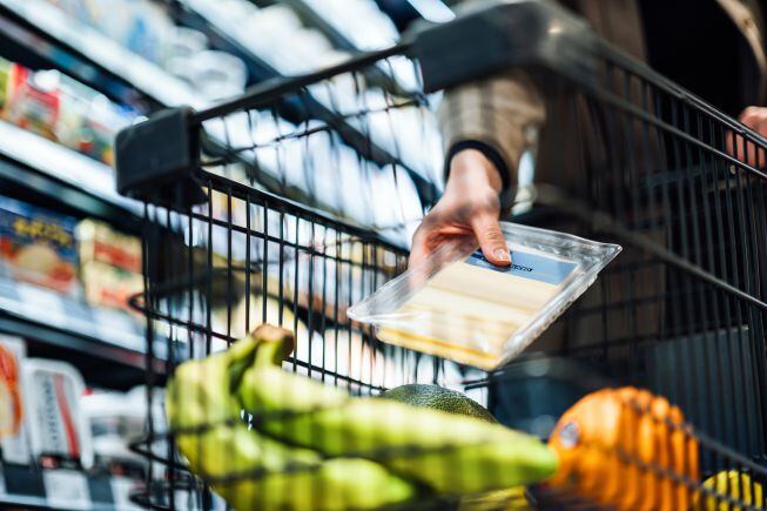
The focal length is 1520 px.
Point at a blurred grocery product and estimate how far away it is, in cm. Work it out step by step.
Pixel: (56, 411)
Endpoints: (40, 358), (71, 462)
Size in the image = √((71 - 40)² + (462 - 358)²) = 109 px
Physical size ≈ 14.2 cm
Depth = focal length × physical size / size in the image = 1520 × 14.2 / 109 = 198.0 cm
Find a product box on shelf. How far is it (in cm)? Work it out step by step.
Pixel: (108, 264)
Endpoints: (94, 220), (122, 308)
Size in the image = √((122 - 94)² + (308 - 220)²) = 92 px
Physical size ≈ 13.8 cm
Depth = focal length × physical size / size in the image = 1520 × 13.8 / 92 = 228.0 cm
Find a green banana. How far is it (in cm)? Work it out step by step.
Pixel: (390, 429)
Endpoints: (242, 382), (547, 476)
Size in the image = √((547 - 242)² + (476 - 382)²) = 319 px
Physical size ≈ 18.9 cm
Depth = focal length × physical size / size in the image = 1520 × 18.9 / 319 = 90.1 cm
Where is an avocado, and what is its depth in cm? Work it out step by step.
Pixel: (438, 399)
Endpoints: (387, 390), (497, 421)
Size in the image = √((497 - 387)² + (421 - 390)²) = 114 px
Physical size ≈ 8.0 cm
Depth = focal length × physical size / size in the image = 1520 × 8.0 / 114 = 106.7 cm
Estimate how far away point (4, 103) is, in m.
2.093
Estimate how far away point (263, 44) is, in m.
2.578
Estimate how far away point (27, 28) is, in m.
2.157
